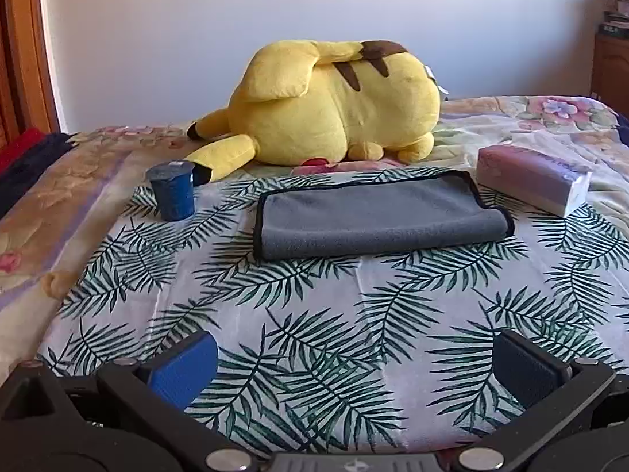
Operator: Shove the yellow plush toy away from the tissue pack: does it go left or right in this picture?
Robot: left
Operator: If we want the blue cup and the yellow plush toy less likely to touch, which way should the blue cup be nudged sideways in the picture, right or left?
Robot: left
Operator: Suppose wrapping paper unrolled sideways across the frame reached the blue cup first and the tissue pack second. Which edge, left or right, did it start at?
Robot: left
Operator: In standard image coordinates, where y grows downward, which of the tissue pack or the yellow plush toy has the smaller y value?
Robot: the yellow plush toy
